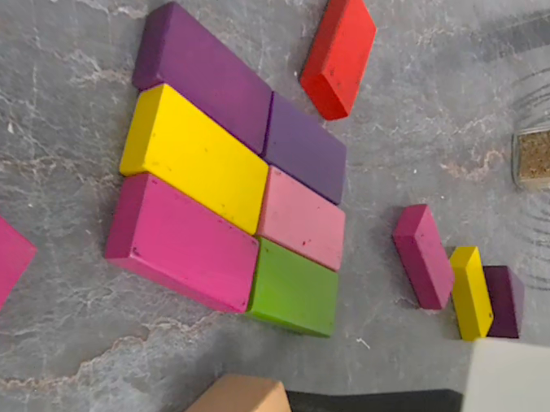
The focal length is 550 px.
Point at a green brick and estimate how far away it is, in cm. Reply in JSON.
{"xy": [292, 288], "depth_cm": 23.4}
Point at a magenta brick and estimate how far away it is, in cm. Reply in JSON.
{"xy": [417, 236], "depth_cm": 32.6}
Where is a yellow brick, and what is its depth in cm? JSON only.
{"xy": [184, 149], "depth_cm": 19.2}
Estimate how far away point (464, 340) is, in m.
0.41
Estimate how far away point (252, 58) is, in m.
0.24
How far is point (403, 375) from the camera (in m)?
0.34
